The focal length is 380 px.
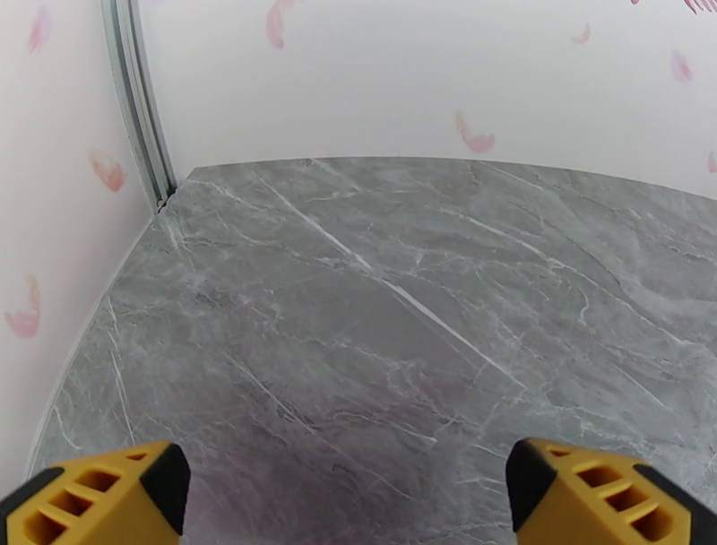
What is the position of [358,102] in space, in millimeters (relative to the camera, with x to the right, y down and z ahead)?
(9, -203, 390)

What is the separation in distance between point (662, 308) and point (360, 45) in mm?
400

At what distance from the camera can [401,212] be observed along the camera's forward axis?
0.346 metres

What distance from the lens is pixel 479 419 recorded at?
196mm

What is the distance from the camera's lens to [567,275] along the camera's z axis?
10.91 inches

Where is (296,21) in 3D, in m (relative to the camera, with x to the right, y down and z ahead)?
(-0.058, -0.279, 0.324)

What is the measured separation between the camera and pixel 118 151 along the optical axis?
0.352 metres

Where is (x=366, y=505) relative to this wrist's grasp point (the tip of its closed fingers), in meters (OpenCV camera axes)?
(0.006, 0.064, 0.075)

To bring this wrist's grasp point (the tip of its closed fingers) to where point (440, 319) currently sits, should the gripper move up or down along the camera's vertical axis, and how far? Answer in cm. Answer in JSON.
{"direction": "up", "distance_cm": 2.3}

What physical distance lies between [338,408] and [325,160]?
318 millimetres

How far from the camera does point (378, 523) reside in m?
0.157

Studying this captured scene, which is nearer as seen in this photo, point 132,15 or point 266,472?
point 266,472

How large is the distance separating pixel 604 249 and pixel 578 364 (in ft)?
0.500

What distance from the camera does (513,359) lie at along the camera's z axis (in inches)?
8.83

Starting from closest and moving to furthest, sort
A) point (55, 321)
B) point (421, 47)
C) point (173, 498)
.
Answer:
point (173, 498) < point (55, 321) < point (421, 47)

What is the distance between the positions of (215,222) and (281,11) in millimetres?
241

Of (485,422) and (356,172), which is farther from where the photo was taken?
(356,172)

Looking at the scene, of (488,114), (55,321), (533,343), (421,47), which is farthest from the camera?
(488,114)

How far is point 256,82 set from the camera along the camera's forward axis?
14.68 inches

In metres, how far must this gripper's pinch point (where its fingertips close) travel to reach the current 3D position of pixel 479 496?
0.116

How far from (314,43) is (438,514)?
42.6cm

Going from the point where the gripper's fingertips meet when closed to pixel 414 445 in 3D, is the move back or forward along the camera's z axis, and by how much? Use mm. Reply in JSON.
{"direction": "forward", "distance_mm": 99}

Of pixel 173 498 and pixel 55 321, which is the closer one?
pixel 173 498

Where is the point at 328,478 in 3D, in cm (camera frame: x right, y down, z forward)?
(-1.2, 10.3, 17.7)

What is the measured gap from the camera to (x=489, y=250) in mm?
303

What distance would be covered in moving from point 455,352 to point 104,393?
0.803 ft

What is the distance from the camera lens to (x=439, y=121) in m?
0.401
